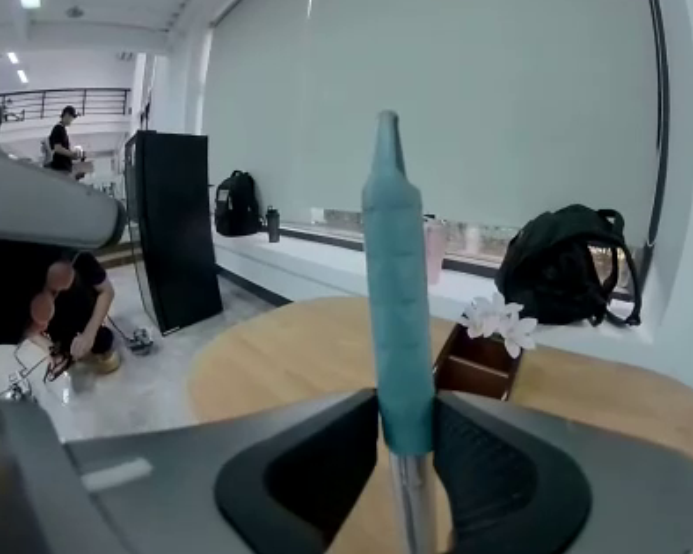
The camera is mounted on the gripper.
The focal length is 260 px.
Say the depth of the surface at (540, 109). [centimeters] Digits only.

64.8

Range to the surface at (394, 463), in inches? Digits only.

3.9

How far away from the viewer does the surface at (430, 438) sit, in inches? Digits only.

3.7

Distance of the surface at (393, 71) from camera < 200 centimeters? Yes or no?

yes

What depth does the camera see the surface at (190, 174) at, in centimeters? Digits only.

133.1

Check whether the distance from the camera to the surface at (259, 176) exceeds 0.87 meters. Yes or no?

yes

